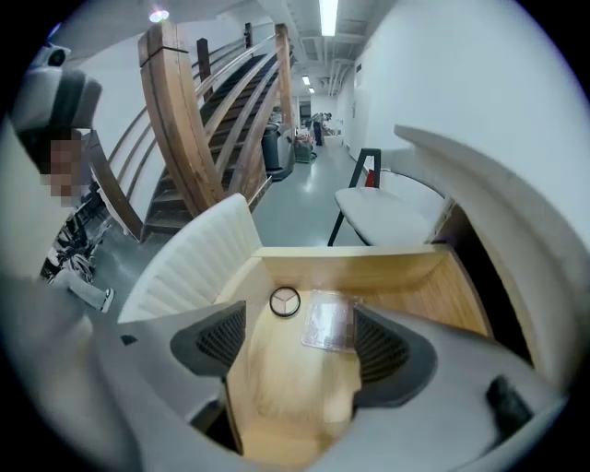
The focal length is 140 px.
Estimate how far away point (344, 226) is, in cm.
114.0
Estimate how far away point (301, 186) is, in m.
1.712
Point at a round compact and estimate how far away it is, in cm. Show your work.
Position in the image: (285, 302)
Edge pixels: (269, 302), (300, 302)
Apparent span = 300 - 269 = 31 px
Physical span: about 4.9 cm
Distance from the camera = focal length * physical span / apparent span = 140 * 4.9 / 31 = 22.1 cm
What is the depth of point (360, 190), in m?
0.652
